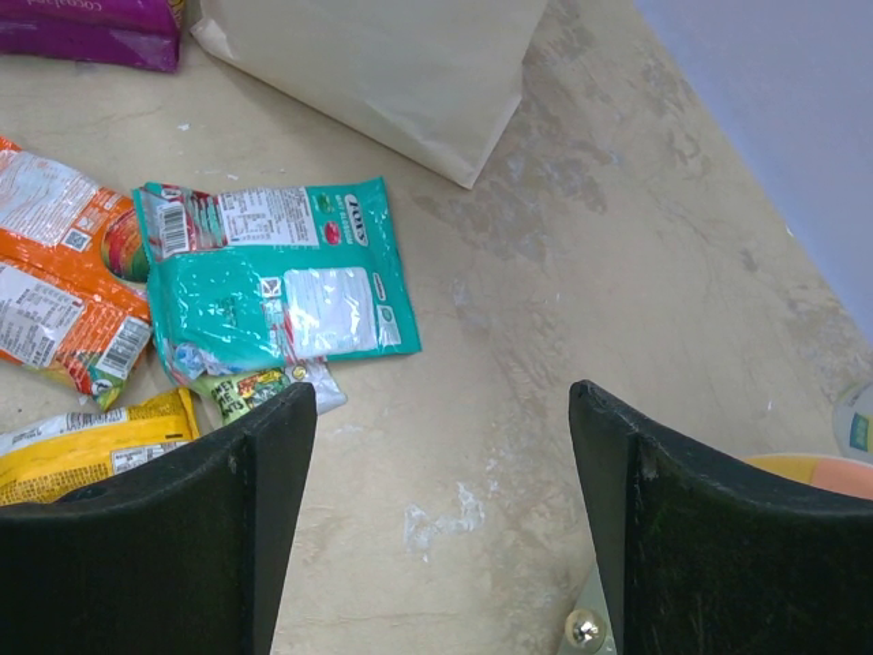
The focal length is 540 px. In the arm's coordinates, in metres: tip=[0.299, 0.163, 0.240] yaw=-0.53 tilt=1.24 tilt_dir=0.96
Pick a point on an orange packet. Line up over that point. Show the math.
Orange packet: pixel (74, 324)
Where the gripper would land: (364, 468)
Offset right in the picture ≈ -0.178 m
Offset up in the picture ≈ 0.074 m
Picture right, in the arm's axes = (cos(yaw), sin(yaw)) = (cos(-0.53), sin(-0.53)) = (0.863, -0.506)
Picture up, in the arm's axes = (-sin(yaw), cos(yaw)) = (0.506, 0.863)
Move = offset right · picture right + offset up · picture up = -0.178 · (0.863, -0.506) + 0.074 · (0.506, 0.863) = (-0.116, 0.154) m
New position = tip + move = (0.299, 0.163) + (-0.116, 0.154) = (0.183, 0.317) m
Length of the move = √((-0.116)² + 0.154²) = 0.193 m
Lined up to begin with (within 0.02 m)? 0.193 ≥ 0.02, so no
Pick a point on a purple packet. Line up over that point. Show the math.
Purple packet: pixel (128, 33)
Where the gripper would land: (364, 468)
Offset right in the picture ≈ -0.189 m
Offset up in the picture ≈ 0.299 m
Picture right, in the arm's axes = (cos(yaw), sin(yaw)) = (cos(-0.53), sin(-0.53)) = (0.863, -0.506)
Picture up, in the arm's axes = (-sin(yaw), cos(yaw)) = (0.506, 0.863)
Move = offset right · picture right + offset up · picture up = -0.189 · (0.863, -0.506) + 0.299 · (0.506, 0.863) = (-0.012, 0.354) m
New position = tip + move = (0.299, 0.163) + (-0.012, 0.354) = (0.287, 0.517) m
Length of the move = √((-0.012)² + 0.354²) = 0.354 m
Lined up to begin with (within 0.02 m)? 0.354 ≥ 0.02, so no
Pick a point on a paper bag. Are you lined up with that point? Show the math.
Paper bag: pixel (423, 74)
Where the gripper would land: (364, 468)
Offset right in the picture ≈ 0.017 m
Offset up in the picture ≈ 0.244 m
Picture right, in the arm's axes = (cos(yaw), sin(yaw)) = (cos(-0.53), sin(-0.53)) = (0.863, -0.506)
Picture up, in the arm's axes = (-sin(yaw), cos(yaw)) = (0.506, 0.863)
Move = offset right · picture right + offset up · picture up = 0.017 · (0.863, -0.506) + 0.244 · (0.506, 0.863) = (0.138, 0.202) m
New position = tip + move = (0.299, 0.163) + (0.138, 0.202) = (0.437, 0.365) m
Length of the move = √(0.138² + 0.202²) = 0.245 m
Lined up (within 0.02 m)? 0.245 ≥ 0.02, so no
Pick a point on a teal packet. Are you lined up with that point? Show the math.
Teal packet: pixel (268, 279)
Where the gripper would land: (364, 468)
Offset right in the picture ≈ -0.071 m
Offset up in the picture ≈ 0.114 m
Picture right, in the arm's axes = (cos(yaw), sin(yaw)) = (cos(-0.53), sin(-0.53)) = (0.863, -0.506)
Picture up, in the arm's axes = (-sin(yaw), cos(yaw)) = (0.506, 0.863)
Move = offset right · picture right + offset up · picture up = -0.071 · (0.863, -0.506) + 0.114 · (0.506, 0.863) = (-0.004, 0.134) m
New position = tip + move = (0.299, 0.163) + (-0.004, 0.134) = (0.295, 0.297) m
Length of the move = √((-0.004)² + 0.134²) = 0.134 m
Lined up (within 0.02 m)? 0.134 ≥ 0.02, so no
